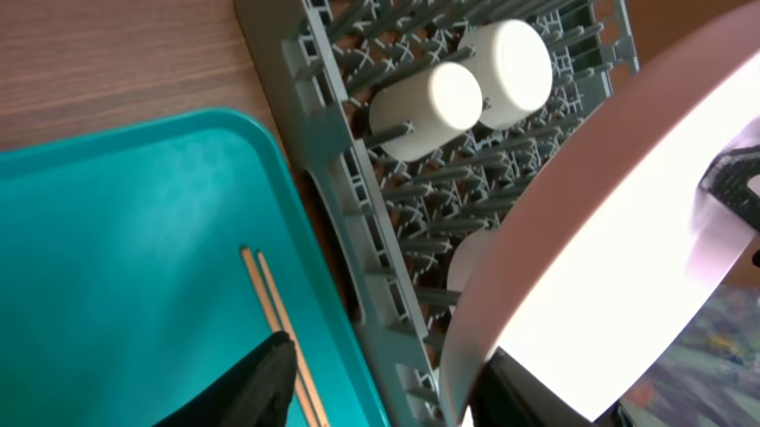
The thin wooden chopstick @ (252, 267) is on the left or the right of the end effector? Return JSON.

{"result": "left"}

so is the grey rack @ (496, 159) left of the tool tip or what
Return JSON.

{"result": false}

Tell me the along-axis distance from the gripper's tips to the thin wooden chopstick @ (252, 267). [centimetres] A rough figure will do. Return JSON.

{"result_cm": 20}

What distance is the teal tray @ (138, 202) from the camera at? [centimetres] A rough figure will do. Return JSON.

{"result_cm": 28}

Which direction and how far sideways to align the fingertips with the teal tray @ (138, 202)? [centimetres] A rough figure will do. Return JSON. Count left as positive.

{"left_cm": 18}

From the tips of the fingers, how far forward along the approach axis is the grey rack @ (496, 159)? [centimetres] A rough figure will do. Return JSON.

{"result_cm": 29}

